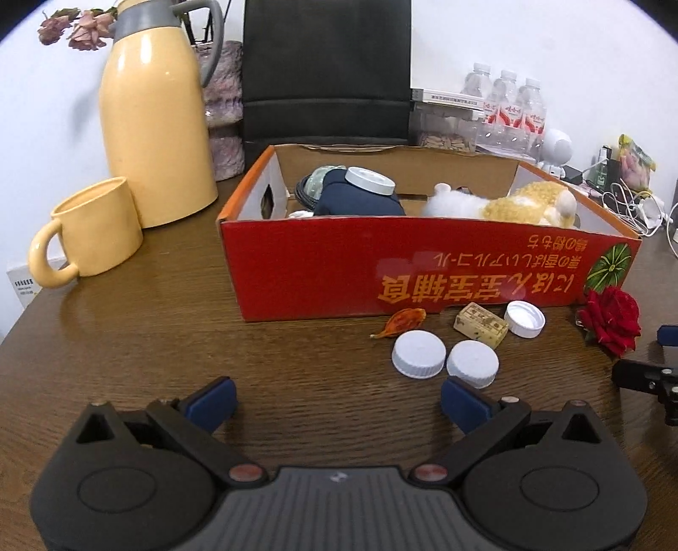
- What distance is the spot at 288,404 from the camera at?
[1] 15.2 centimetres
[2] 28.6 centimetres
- [1] 15.2 centimetres
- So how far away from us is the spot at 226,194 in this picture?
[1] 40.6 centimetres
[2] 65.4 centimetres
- [1] 40.6 centimetres
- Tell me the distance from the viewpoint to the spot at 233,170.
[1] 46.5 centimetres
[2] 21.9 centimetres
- [1] 46.5 centimetres
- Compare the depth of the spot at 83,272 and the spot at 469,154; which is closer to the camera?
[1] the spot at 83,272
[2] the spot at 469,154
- [1] the spot at 83,272
